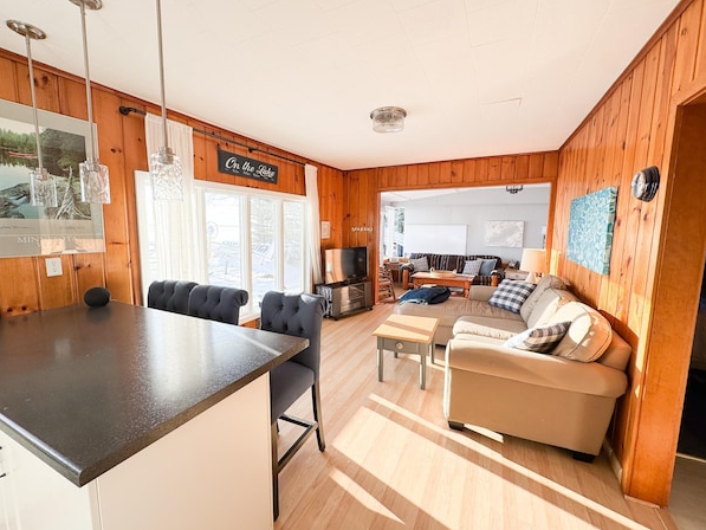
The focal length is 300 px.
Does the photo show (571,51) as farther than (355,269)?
No

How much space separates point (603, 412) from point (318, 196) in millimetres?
4256

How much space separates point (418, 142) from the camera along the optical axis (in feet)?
12.2

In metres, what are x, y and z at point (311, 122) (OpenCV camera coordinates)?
(-0.42, -1.45, 3.05)

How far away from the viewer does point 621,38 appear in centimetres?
166

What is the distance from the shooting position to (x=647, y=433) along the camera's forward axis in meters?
1.56

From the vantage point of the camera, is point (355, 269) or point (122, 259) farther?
point (355, 269)

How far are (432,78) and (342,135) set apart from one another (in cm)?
150

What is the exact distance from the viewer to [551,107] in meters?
2.63

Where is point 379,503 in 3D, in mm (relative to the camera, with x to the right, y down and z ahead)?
(138, 1246, 1608)

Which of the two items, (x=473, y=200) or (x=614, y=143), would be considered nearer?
(x=614, y=143)

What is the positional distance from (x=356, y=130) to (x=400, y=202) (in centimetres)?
590

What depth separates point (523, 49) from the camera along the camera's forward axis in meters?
1.77

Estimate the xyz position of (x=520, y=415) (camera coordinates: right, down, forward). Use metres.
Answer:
(1.08, 0.97, 1.95)

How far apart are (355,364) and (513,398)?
1622 millimetres

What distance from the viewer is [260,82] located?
221 cm

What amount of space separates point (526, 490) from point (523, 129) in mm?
3215

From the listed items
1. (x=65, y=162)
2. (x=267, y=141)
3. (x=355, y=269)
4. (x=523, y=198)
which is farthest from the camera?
(x=523, y=198)

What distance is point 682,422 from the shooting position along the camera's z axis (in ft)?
7.29

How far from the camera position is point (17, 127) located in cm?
190

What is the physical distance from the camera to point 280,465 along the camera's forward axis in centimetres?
156

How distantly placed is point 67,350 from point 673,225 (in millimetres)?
2818

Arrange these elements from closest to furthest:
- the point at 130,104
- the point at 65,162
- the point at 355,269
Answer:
1. the point at 65,162
2. the point at 130,104
3. the point at 355,269
